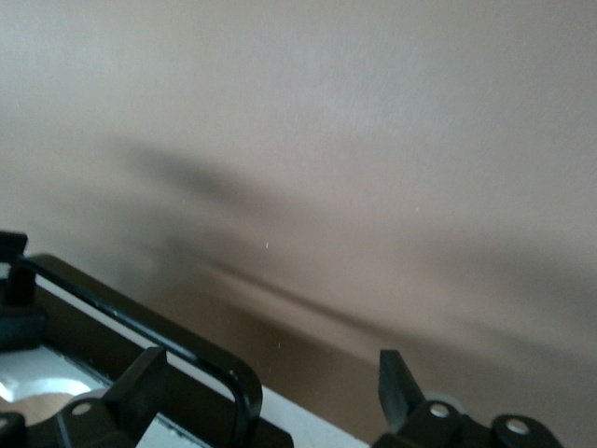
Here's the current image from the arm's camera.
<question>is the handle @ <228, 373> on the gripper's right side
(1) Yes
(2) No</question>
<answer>2</answer>
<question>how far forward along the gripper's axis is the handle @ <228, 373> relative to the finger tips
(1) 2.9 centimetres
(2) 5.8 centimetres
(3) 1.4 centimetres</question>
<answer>3</answer>
